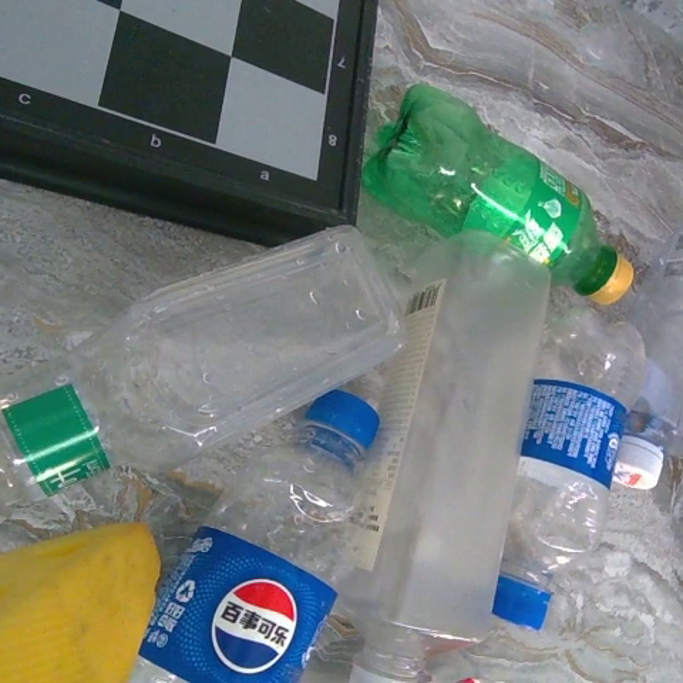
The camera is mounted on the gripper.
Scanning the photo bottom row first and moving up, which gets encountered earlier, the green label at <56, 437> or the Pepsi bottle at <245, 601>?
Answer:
the Pepsi bottle
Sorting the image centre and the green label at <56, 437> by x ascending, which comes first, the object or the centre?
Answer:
the object
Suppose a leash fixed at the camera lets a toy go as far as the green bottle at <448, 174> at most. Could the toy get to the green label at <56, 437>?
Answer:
yes
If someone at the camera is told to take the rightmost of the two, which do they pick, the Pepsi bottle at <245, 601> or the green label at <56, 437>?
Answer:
the Pepsi bottle
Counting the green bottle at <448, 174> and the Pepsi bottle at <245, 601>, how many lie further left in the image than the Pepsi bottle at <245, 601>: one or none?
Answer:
none
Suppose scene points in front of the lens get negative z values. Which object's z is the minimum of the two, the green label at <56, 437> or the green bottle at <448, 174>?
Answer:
the green bottle
